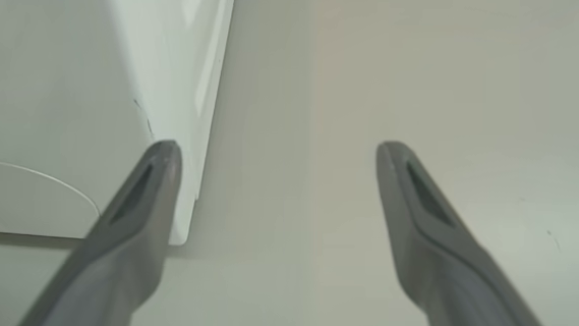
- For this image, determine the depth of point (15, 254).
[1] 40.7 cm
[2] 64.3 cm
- 1
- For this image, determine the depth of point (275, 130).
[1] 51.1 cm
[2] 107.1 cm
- 1
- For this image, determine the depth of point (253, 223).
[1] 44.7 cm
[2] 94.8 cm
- 1
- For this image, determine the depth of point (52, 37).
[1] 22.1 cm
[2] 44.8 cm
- 1
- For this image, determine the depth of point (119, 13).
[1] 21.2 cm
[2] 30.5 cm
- 1
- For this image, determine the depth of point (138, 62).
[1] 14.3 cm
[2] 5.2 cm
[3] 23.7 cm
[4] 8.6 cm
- 3
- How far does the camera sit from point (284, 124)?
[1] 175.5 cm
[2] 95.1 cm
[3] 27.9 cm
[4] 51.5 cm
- 4
